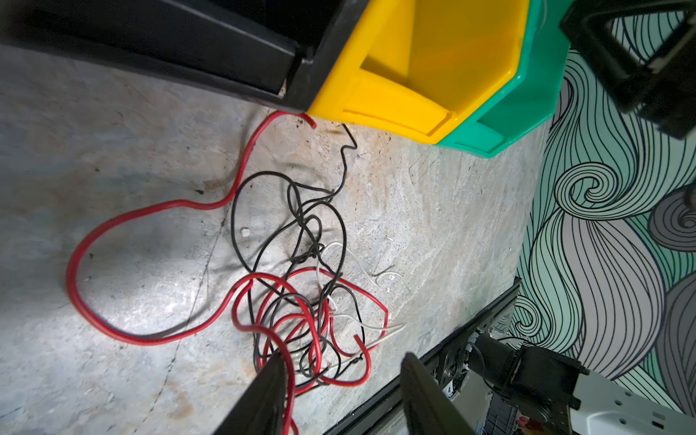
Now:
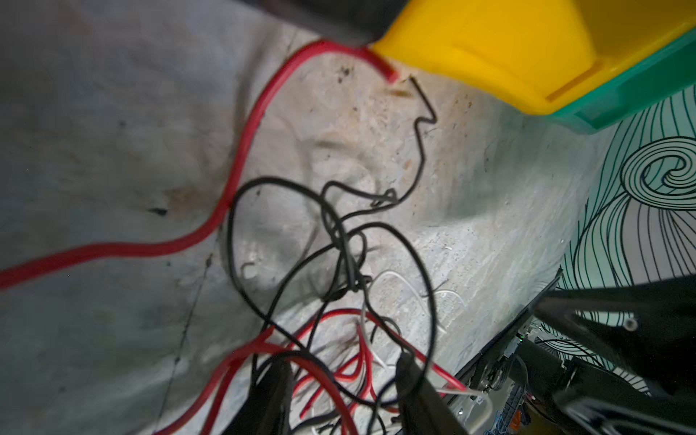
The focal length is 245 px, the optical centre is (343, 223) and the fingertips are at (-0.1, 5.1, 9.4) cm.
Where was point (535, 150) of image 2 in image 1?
[457, 170]
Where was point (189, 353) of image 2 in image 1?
[208, 280]
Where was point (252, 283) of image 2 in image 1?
[246, 241]
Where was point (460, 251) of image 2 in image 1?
[401, 243]
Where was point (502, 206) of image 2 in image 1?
[435, 211]
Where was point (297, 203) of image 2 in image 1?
[273, 194]
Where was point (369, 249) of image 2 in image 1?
[323, 230]
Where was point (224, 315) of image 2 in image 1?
[228, 260]
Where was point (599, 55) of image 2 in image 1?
[448, 110]
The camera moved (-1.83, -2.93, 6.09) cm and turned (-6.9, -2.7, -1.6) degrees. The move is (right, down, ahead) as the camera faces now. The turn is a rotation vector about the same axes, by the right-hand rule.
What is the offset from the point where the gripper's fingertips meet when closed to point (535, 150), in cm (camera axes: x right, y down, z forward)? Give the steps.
Same point in image 1: (457, 170)
Lens distortion: small
Corrected for the turn = (457, 170) rotated by (6.9, 2.7, 1.6) degrees = (478, 140)
Shift in x = 478 - 535 = -57 px
Pixels from centre = 478 - 343 = 135 px
Depth = (focal length * move right - pixels from centre * move ahead) / shift = (245 * (-1.83) - 135 * 6.09) / (-57) = (-448.35 - 822.15) / (-57) = -1270.5 / (-57) = 22.3 cm
Right of the camera ≈ 17.6 cm
Down from the camera ≈ -6.3 cm
From the fingertips = (right, down, depth) - fingertips = (17.6, -6.3, 22.3) - (-0.1, 5.1, 9.4) = (17.7, -11.4, 12.9) cm
Between the fingers? no
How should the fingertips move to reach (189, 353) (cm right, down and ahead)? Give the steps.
Same point in image 1: (208, 280)
Lens distortion: small
Corrected for the turn = (208, 280) rotated by (6.9, 2.7, 1.6) degrees = (224, 245)
Shift in y = 245 - 353 = -108 px
Pixels from centre = 245 - 223 = 22 px
Depth = (focal length * move down - pixels from centre * move ahead) / shift = (245 * (-2.93) - 22 * 6.09) / (-108) = (-717.85 - 133.98) / (-108) = -851.83 / (-108) = 7.9 cm
Right of the camera ≈ -5.0 cm
Down from the camera ≈ 3.9 cm
From the fingertips = (right, down, depth) - fingertips = (-5.0, 3.9, 7.9) - (-0.1, 5.1, 9.4) = (-4.9, -1.2, -1.5) cm
Between the fingers? maybe
